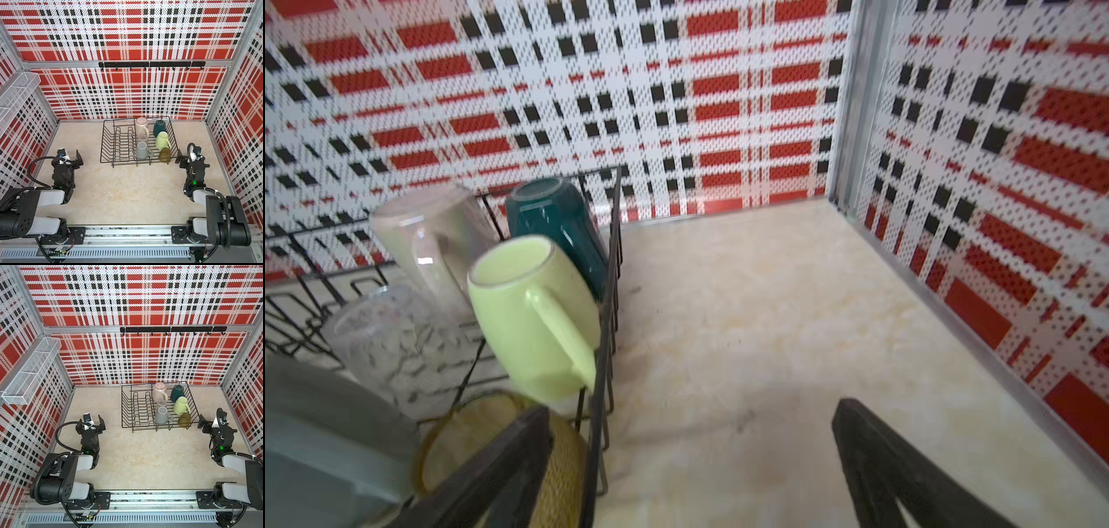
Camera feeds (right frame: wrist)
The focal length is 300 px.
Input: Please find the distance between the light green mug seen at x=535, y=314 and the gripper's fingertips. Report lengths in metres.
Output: 0.146 metres.
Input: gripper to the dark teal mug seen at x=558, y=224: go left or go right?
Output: Left.
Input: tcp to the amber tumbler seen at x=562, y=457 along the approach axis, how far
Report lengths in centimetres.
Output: 3.9 centimetres.
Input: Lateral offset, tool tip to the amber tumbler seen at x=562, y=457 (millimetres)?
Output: 71 millimetres to the left.
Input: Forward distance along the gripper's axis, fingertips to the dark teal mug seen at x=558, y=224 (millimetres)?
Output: 193 millimetres.
